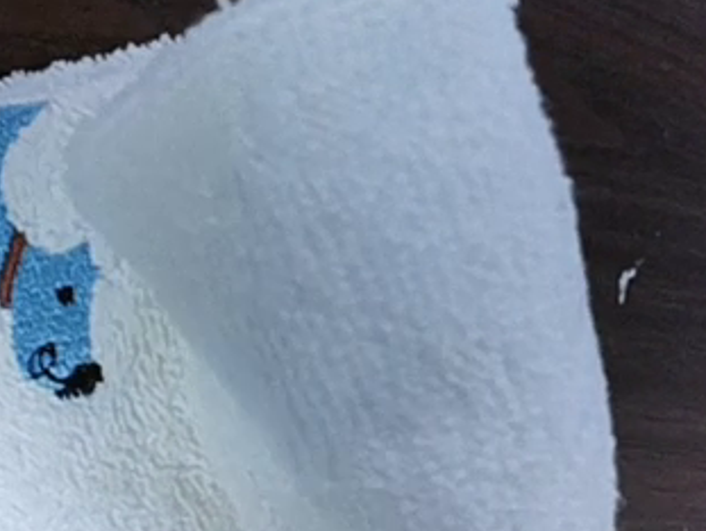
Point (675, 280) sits 5 inches from the camera.
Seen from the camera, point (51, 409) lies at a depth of 4 inches.
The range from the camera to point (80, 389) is 4 inches.
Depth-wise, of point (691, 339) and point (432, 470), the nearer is point (432, 470).
